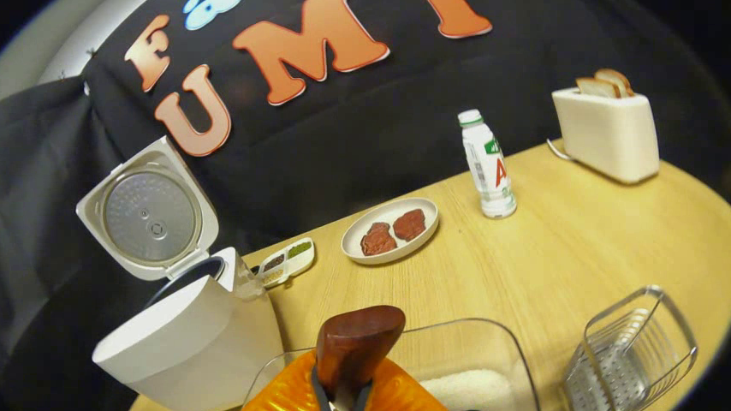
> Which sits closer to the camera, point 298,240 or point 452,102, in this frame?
point 452,102
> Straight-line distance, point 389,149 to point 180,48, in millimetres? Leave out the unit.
735
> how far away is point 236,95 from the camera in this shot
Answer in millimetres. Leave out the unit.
647
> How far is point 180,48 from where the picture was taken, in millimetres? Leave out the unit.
559
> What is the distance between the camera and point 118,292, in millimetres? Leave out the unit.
558
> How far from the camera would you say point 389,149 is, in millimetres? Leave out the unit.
700
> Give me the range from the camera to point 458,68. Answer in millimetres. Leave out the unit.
579
